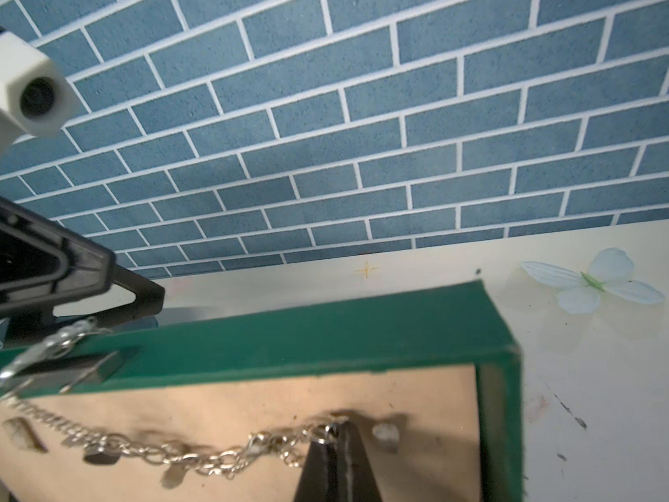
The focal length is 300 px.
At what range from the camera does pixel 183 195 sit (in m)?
0.46

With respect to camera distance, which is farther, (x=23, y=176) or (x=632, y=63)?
(x=23, y=176)

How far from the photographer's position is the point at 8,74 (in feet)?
0.31

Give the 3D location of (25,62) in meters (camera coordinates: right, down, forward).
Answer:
(-0.100, -0.056, 0.097)

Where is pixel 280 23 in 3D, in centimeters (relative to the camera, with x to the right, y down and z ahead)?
(-5.6, -22.0, 32.0)

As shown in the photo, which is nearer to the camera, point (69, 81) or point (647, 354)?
point (647, 354)

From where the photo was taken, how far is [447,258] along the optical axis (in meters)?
0.41

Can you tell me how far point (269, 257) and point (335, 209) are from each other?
0.506 feet

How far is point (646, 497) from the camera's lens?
0.19 m

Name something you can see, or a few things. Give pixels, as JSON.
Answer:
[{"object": "pale jewelry chain", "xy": [183, 454]}]

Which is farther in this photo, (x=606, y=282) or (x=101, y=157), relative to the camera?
(x=101, y=157)

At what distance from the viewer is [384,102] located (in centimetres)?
34.8

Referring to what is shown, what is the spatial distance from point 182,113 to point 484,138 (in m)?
0.37

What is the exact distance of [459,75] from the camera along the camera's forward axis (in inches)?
12.60

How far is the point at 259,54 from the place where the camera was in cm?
33.9

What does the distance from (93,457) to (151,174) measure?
41.2 cm

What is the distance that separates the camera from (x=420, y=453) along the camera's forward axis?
3.83 inches

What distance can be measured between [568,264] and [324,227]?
31.1 cm
